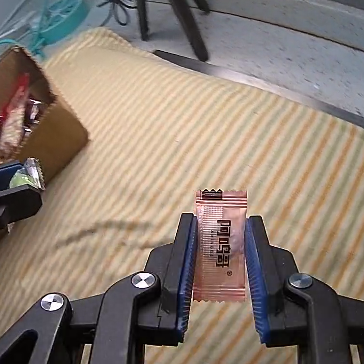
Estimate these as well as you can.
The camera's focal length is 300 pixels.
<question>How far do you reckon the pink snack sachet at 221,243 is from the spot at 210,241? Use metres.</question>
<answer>~0.005 m</answer>
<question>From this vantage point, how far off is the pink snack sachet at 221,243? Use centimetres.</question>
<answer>~12.4 cm</answer>
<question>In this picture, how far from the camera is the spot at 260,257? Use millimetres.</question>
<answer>~92 mm</answer>
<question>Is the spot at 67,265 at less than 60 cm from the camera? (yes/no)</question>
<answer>yes</answer>
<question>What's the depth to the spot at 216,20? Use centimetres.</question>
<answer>~35.5 cm</answer>
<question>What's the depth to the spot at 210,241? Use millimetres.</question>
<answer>~126 mm</answer>
